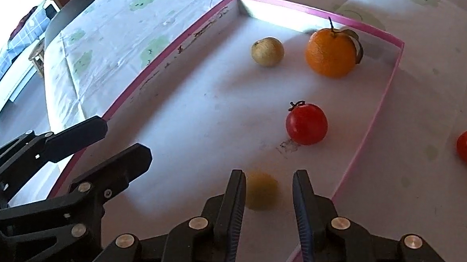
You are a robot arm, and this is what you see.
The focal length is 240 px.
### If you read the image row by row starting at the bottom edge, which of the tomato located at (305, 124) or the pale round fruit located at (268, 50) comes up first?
the tomato

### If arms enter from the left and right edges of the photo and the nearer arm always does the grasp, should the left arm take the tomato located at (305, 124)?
no

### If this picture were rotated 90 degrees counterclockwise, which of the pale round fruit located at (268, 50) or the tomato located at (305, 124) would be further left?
the pale round fruit

